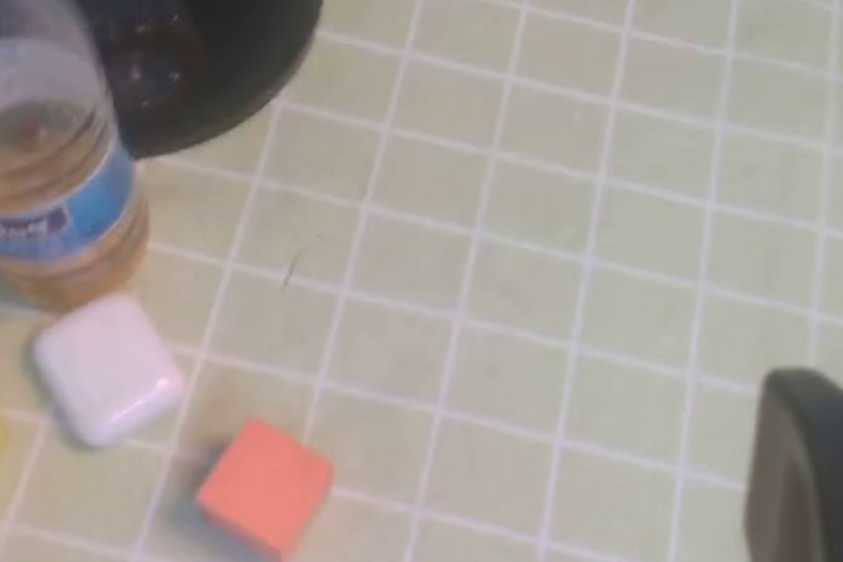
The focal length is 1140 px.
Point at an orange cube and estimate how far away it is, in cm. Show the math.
Pixel: (263, 491)
Endpoints: (236, 534), (295, 441)
Size in pixels = sqrt((295 - 236)^2 + (534 - 441)^2) = 110 px
Physical size: about 4.2 cm
Distance from the camera = focal length * physical size / size in pixels = 1140 * 4.2 / 110 = 43.5 cm
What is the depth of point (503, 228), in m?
0.564
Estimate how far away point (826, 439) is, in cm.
10.0
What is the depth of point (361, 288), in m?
0.534
